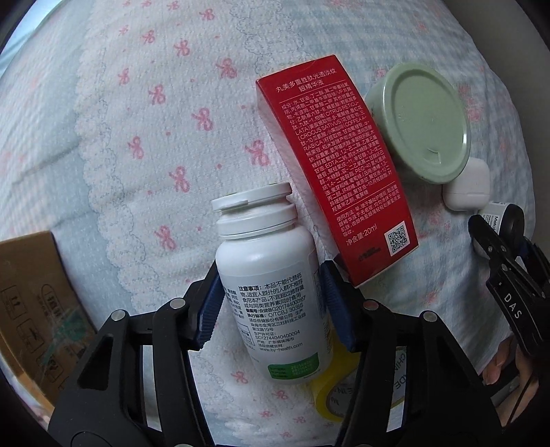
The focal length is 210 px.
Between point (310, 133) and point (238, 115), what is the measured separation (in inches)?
2.14

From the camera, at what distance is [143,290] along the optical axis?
11.9 cm

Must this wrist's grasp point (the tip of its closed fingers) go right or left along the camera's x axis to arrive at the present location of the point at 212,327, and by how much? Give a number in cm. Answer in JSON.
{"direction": "left", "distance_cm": 2.7}

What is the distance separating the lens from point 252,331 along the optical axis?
3.49 inches

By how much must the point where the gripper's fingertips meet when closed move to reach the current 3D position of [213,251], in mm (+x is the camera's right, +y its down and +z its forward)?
(-36, -11, -11)

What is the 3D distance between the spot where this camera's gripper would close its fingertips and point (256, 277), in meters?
0.049

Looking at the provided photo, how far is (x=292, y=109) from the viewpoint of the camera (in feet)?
0.255

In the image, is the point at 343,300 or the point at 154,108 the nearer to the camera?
the point at 343,300

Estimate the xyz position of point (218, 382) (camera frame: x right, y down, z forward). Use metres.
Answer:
(-0.046, 0.141, 0.126)

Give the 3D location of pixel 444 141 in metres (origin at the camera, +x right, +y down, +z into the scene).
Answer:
(0.092, -0.038, 0.082)

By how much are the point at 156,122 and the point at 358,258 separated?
0.135 meters

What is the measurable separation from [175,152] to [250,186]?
5.0cm

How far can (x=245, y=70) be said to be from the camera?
0.358ft

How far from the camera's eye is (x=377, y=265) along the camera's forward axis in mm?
87

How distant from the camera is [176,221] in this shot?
116 millimetres

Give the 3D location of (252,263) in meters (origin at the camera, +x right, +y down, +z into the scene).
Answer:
(-0.009, 0.021, 0.083)

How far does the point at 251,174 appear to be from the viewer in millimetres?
116

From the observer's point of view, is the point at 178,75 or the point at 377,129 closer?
the point at 377,129

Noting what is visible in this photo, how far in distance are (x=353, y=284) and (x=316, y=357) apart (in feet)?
0.147

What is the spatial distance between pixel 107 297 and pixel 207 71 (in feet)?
0.594

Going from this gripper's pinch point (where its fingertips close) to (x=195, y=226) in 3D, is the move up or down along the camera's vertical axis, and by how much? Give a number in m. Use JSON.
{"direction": "up", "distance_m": 0.026}

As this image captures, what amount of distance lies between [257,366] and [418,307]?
0.132 meters

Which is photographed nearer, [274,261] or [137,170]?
[274,261]

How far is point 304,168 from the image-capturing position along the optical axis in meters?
0.081

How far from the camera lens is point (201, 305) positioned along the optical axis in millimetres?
78
